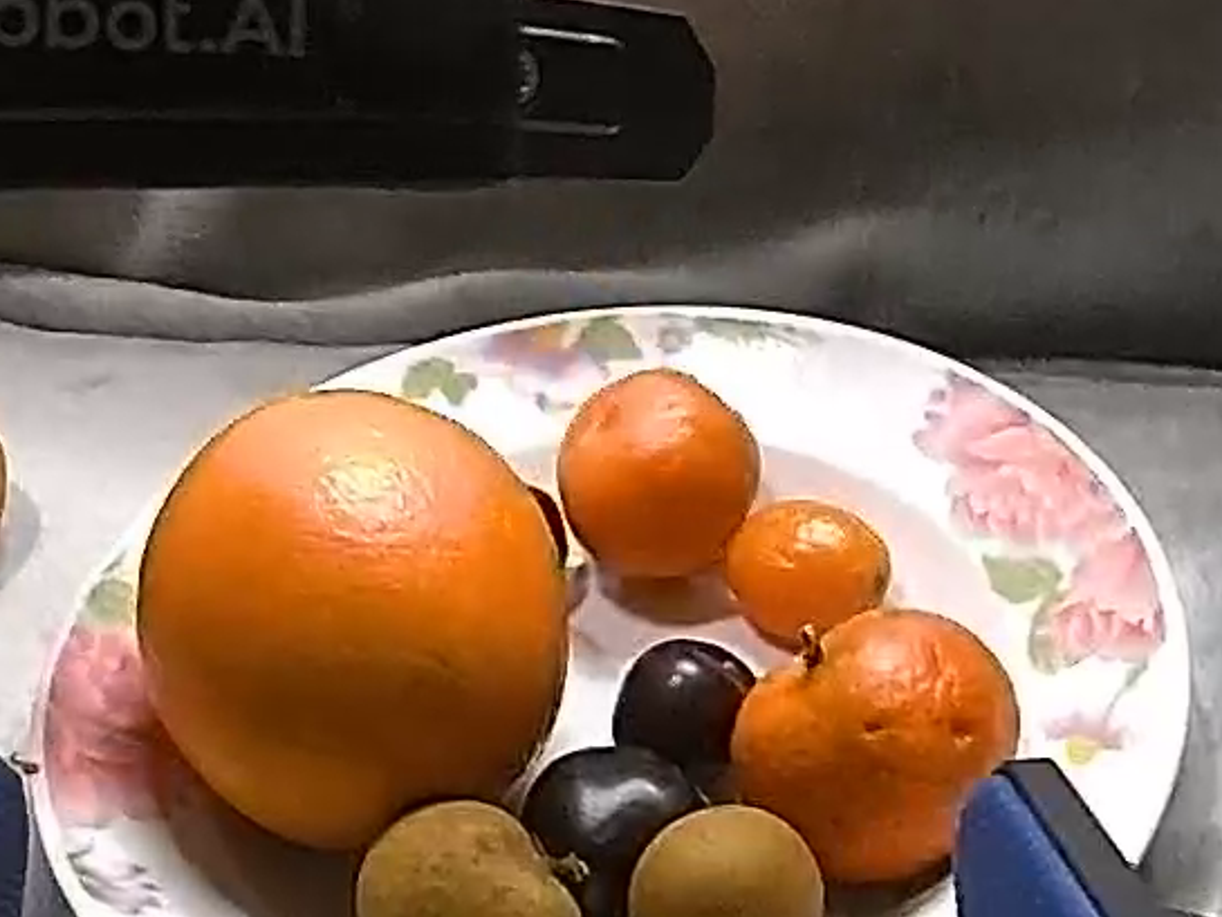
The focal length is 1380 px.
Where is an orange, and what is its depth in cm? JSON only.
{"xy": [353, 597], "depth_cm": 18.0}
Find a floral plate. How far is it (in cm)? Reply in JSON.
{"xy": [1001, 516], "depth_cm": 22.4}
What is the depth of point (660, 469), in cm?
23.5
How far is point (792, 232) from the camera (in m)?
0.319
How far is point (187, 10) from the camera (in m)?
0.084
